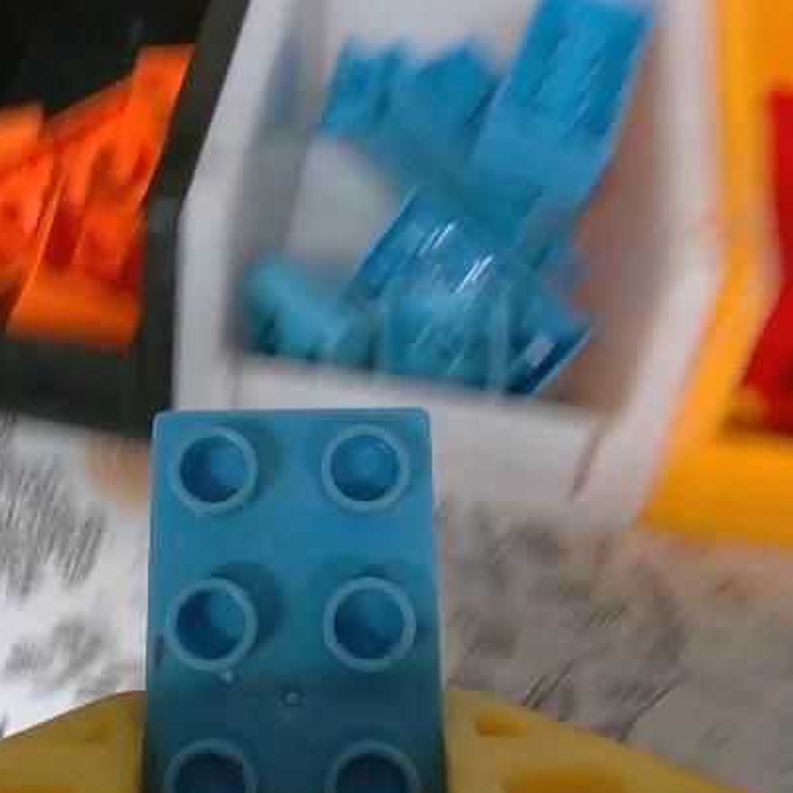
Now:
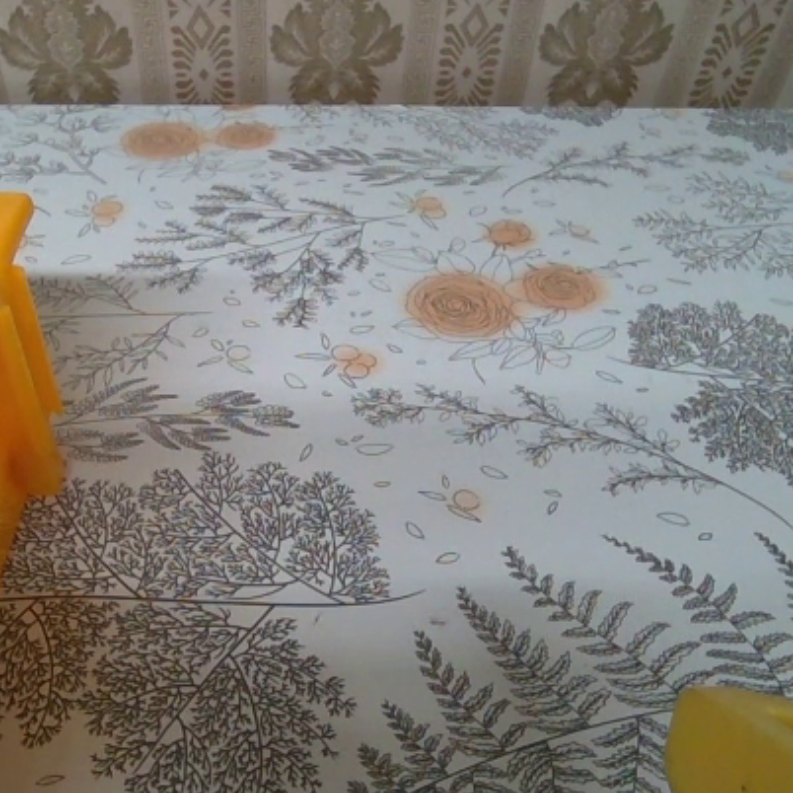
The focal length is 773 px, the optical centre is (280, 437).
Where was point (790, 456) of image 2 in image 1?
out of view
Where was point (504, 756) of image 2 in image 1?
out of view
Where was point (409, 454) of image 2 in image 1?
out of view
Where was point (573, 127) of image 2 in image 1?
out of view
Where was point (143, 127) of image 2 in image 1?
out of view
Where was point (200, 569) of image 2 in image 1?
out of view
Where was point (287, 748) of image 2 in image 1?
out of view
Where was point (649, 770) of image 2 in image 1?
out of view
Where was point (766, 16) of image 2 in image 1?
out of view
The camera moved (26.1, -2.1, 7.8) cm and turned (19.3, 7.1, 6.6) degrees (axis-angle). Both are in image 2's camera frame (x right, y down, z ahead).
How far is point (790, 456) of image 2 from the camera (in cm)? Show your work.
In image 1: out of view, so can't triangulate
Depth by eye ~ 23.4 cm
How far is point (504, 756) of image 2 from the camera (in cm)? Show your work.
In image 1: out of view, so can't triangulate
Depth by eye ~ 17.3 cm
